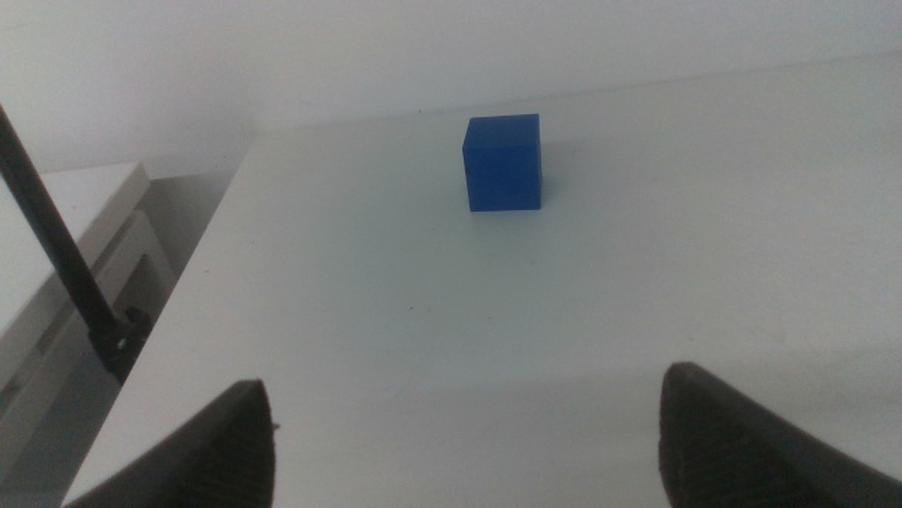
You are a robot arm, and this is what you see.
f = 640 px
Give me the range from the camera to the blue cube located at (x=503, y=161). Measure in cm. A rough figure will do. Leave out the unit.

41

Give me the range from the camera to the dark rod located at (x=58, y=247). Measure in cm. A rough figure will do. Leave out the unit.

41

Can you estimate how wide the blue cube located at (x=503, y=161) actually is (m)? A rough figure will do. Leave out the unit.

0.05

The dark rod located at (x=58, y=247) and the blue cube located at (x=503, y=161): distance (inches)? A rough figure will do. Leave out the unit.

11

